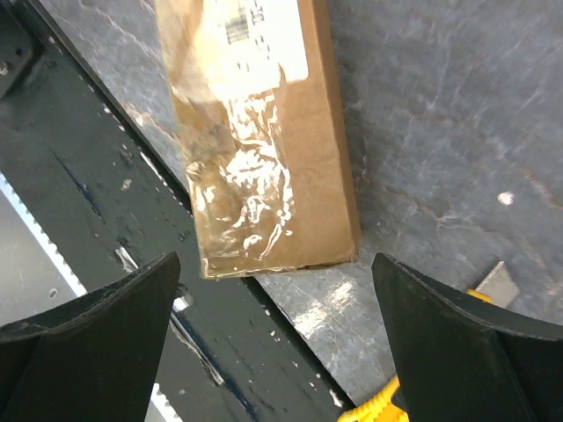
1. Could you tell me how far to the left or right the box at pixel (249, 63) is from the fingers? Report lengths in centimeters. A rough figure will do. Answer in a sentence.
Relative to the jaws, the side-to-side position of the box is 1 cm to the left.
2. Along the gripper's axis, how far is the box ahead of the jaws? Report lengths in centimeters. A rough figure will do. Answer in a sentence.
Measured along the approach axis, the fingertips are short of the box by 7 cm.
